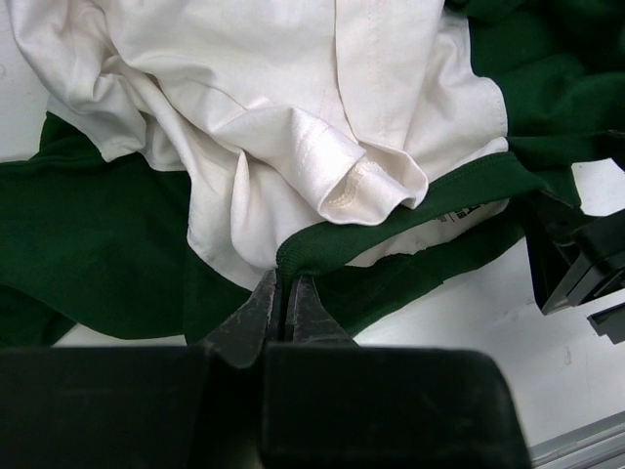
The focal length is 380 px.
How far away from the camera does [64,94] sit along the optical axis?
0.17 metres

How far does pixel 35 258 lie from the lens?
199 mm

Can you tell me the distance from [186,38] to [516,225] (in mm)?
214

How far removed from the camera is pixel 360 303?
214mm

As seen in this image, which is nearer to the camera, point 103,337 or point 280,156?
point 280,156

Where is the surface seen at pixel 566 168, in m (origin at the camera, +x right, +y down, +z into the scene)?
(0.160, -0.043, 0.232)

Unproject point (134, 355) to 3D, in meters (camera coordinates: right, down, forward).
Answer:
(-0.015, 0.010, 0.034)

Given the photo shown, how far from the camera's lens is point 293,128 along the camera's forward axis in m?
0.17

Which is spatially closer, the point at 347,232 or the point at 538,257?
the point at 347,232

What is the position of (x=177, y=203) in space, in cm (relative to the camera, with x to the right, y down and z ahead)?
(-7.5, -2.0, 22.4)

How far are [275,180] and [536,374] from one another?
0.24 metres

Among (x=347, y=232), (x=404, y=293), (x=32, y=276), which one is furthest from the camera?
(x=404, y=293)

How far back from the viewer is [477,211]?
0.23 m

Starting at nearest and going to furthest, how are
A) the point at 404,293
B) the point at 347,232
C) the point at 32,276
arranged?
the point at 347,232, the point at 32,276, the point at 404,293

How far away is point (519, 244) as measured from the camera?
0.26m

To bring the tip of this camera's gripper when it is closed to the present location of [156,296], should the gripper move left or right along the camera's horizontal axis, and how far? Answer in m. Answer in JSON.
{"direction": "left", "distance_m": 0.079}

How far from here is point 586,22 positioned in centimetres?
22.7

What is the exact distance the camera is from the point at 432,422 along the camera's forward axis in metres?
0.03

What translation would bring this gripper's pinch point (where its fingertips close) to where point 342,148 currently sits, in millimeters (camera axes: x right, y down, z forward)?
(21, -55, 16)

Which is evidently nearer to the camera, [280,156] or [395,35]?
[280,156]

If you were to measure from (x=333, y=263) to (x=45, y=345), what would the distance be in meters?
0.19

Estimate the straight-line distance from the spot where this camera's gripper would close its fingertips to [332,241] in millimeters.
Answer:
23

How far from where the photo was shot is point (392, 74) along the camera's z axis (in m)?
0.21

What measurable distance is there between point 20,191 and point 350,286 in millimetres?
195

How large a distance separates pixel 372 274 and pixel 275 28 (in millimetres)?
141

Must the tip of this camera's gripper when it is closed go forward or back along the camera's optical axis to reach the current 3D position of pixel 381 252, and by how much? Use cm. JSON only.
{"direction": "forward", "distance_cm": 7.5}

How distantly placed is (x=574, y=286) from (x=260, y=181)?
0.15 metres
